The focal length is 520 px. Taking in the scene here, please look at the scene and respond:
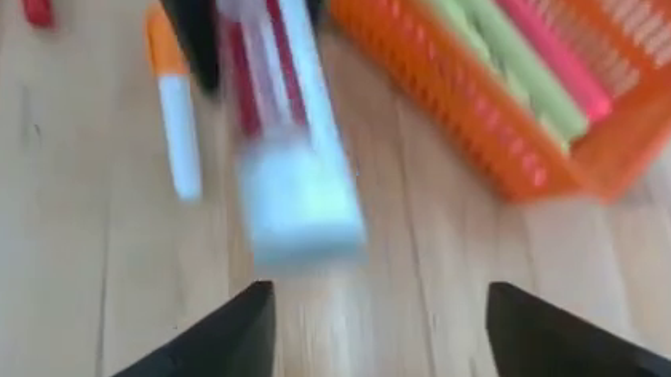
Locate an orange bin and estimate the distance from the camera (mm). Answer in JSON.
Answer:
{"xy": [571, 64], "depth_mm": 244}

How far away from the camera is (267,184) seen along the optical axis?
0.076 metres

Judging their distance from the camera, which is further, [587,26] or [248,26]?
[587,26]

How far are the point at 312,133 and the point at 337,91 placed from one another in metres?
0.157

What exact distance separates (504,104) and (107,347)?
0.532 feet

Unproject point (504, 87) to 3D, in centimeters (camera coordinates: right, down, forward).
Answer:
(5.9, -3.5, 18.4)

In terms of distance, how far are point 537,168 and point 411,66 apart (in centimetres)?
6.7

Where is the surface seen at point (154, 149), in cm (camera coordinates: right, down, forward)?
(-7.1, -1.5, 20.4)

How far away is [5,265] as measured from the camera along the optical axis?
17.7cm

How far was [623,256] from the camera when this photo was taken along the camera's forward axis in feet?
0.781

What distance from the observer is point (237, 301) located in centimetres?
9.4

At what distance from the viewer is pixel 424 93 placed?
0.228m

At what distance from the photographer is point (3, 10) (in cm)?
21.0

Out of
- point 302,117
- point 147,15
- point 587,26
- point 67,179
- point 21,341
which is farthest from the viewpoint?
point 587,26

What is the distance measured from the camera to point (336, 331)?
0.641ft

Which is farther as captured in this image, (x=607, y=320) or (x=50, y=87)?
(x=607, y=320)

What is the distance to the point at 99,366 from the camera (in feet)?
0.566

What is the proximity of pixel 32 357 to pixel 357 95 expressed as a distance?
16.2cm
